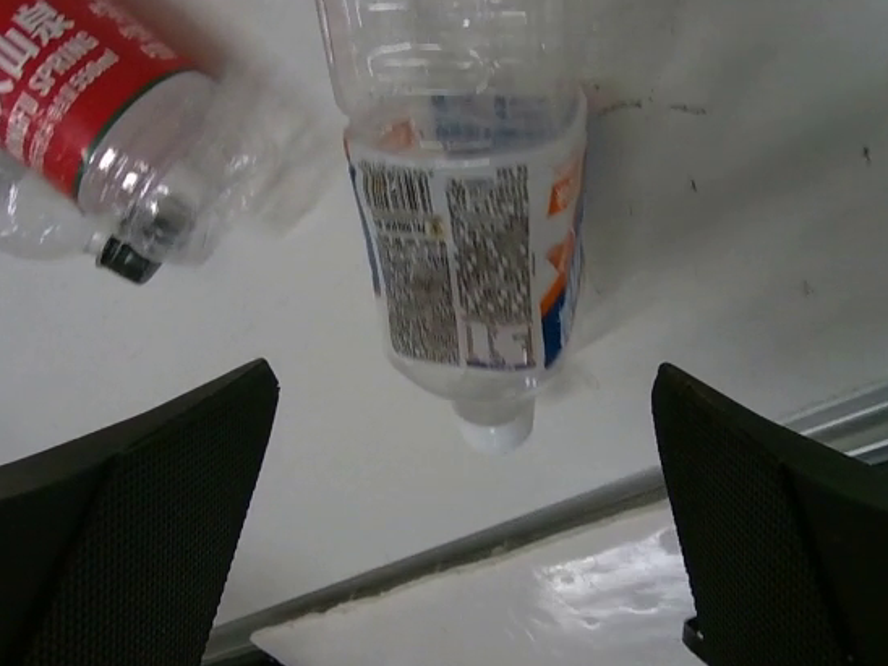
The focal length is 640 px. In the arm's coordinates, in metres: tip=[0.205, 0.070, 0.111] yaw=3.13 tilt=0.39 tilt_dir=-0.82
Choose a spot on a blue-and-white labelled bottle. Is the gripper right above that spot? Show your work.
Blue-and-white labelled bottle: at (473, 264)
Going straight down, the gripper lands at: (504, 294)
Offset right in the picture ≈ -0.008 m
Offset up in the picture ≈ 0.008 m
Picture right, in the arm's axes = (cos(yaw), sin(yaw)) = (cos(3.13), sin(3.13)) = (-1.000, 0.012)
Picture up, in the arm's axes = (-sin(yaw), cos(yaw)) = (-0.012, -1.000)
Move = offset right * picture right + offset up * picture up = -0.008 * (-1.000, 0.012) + 0.008 * (-0.012, -1.000) = (0.008, -0.008) m
Target = tip + move = (0.205, 0.070) + (0.008, -0.008) = (0.213, 0.062) m
Length of the move = sqrt(0.008^2 + (-0.008)^2) = 0.011 m
Lined up (within 0.02 m)? 0.011 < 0.02, so yes
